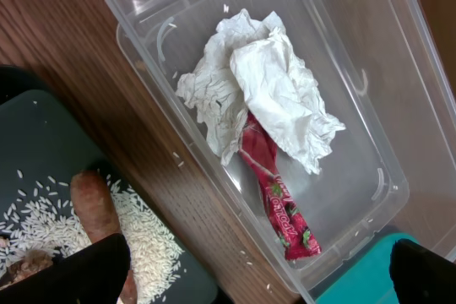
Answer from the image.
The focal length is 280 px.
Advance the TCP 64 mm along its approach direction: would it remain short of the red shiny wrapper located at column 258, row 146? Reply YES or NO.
YES
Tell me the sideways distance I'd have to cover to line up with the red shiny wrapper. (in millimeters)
left: 3 mm
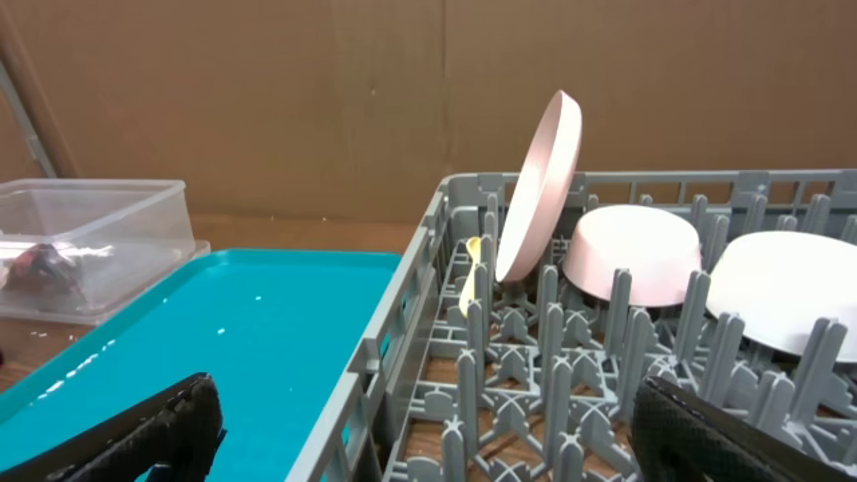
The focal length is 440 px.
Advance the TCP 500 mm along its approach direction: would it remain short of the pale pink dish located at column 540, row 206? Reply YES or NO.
NO
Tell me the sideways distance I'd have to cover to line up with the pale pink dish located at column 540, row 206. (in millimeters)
right: 86 mm
